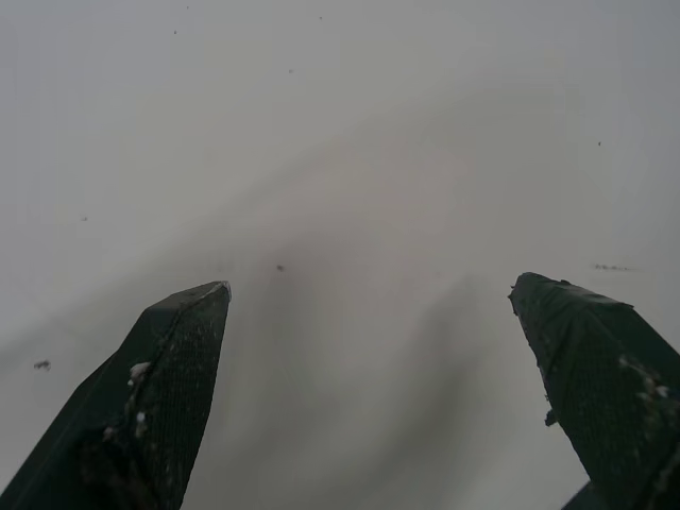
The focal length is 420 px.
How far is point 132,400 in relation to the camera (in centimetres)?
6.0

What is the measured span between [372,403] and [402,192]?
0.231ft

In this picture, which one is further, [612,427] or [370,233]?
[370,233]

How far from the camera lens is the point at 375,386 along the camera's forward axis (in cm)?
12.7

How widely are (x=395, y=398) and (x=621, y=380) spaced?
7.2cm

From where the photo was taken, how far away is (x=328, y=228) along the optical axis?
0.453 ft

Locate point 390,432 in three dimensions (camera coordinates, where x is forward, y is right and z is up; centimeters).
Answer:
(12.4, 1.5, -5.3)

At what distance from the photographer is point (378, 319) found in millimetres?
133

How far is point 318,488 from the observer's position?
0.378 ft

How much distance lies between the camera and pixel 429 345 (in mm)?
133

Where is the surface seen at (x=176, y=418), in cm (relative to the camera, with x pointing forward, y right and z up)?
(6.9, -2.7, -2.7)

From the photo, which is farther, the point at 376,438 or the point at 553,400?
the point at 376,438

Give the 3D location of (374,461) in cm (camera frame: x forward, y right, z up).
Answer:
(12.1, 1.0, -6.0)

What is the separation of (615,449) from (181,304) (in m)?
0.08

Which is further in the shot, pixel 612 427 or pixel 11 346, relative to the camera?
pixel 11 346

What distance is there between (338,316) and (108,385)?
77mm

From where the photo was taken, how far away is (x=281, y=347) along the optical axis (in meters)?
0.12

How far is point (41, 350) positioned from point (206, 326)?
0.207 ft

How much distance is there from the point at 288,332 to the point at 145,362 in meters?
0.06

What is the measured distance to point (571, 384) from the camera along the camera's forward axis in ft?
0.26

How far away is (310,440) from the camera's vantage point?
0.12 metres
